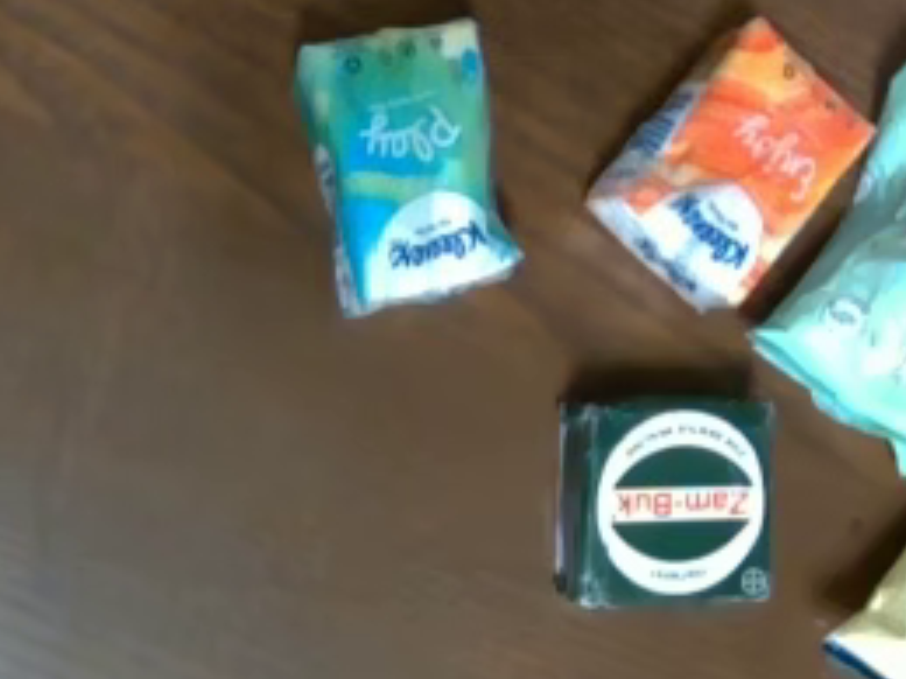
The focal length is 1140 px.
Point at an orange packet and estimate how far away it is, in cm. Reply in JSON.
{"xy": [736, 159], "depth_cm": 33.2}
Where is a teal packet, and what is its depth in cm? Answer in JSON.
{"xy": [883, 330], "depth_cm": 34.1}
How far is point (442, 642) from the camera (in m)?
0.358
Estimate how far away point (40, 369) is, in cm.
32.9
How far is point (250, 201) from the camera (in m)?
0.337
